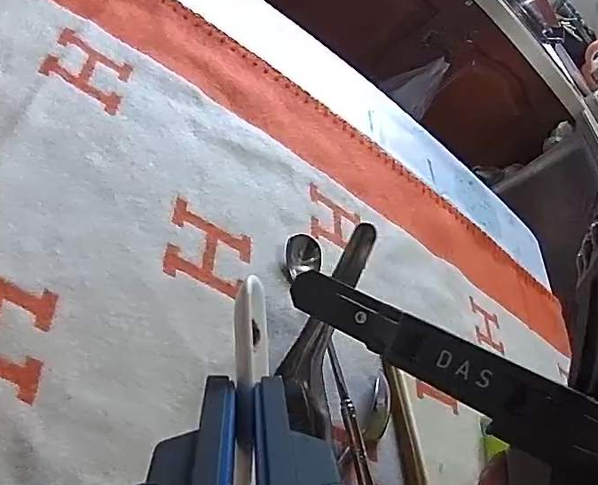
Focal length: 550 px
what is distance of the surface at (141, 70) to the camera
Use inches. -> 11.1 inches.
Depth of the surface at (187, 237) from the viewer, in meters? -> 0.247 meters.
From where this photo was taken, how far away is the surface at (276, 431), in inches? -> 3.9 inches.
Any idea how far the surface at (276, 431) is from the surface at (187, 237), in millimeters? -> 160 millimeters.
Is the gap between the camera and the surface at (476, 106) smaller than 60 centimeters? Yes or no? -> No.
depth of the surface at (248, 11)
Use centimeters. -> 41.3 centimeters.
